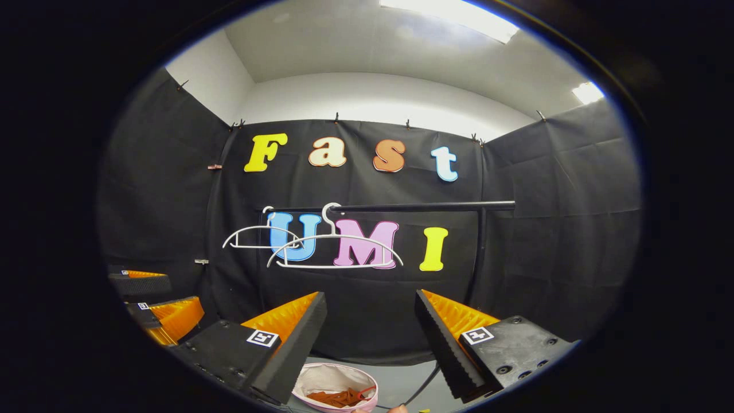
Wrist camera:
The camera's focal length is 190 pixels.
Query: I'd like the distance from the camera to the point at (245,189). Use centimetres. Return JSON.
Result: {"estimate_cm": 97.0}
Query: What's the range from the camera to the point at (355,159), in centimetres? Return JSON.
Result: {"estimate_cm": 107.1}
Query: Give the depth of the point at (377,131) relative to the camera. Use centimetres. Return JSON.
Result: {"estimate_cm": 112.7}
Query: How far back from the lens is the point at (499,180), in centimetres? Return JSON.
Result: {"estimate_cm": 101.7}
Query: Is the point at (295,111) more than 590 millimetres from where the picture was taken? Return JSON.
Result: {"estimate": true}
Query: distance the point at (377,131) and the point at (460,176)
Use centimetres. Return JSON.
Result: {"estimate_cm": 66.5}
